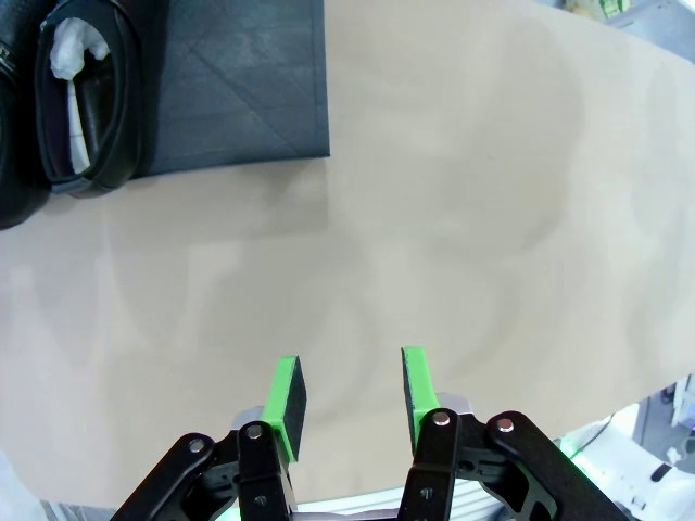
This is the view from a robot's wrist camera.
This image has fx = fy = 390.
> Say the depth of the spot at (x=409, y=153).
38.3 cm
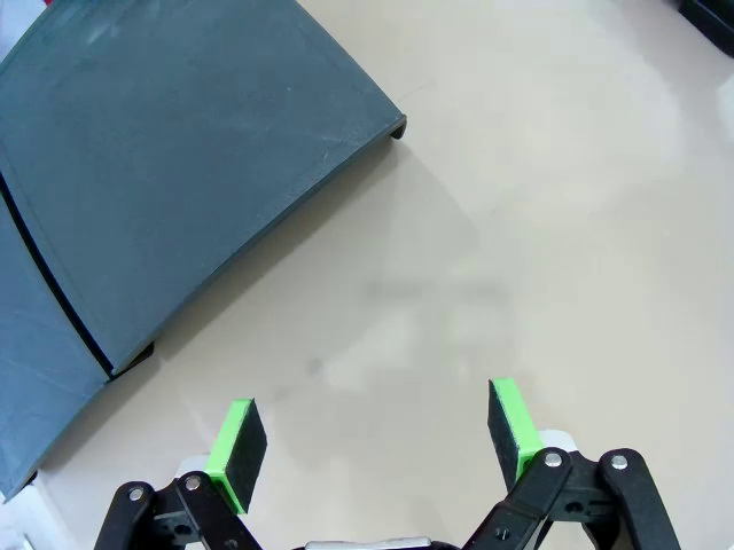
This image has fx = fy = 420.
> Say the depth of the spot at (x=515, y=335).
23.3 cm
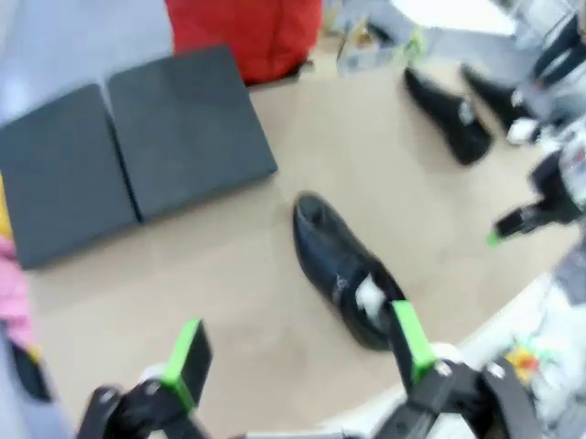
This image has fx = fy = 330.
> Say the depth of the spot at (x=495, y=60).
235.9 cm
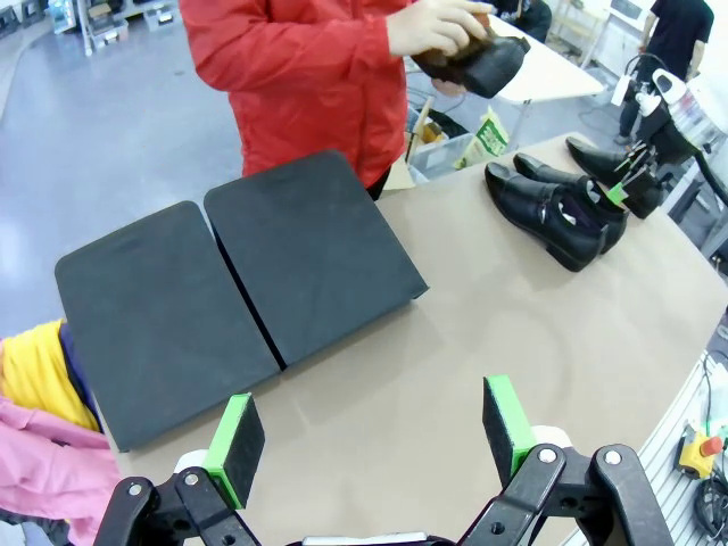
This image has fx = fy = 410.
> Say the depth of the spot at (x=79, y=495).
58.6 cm
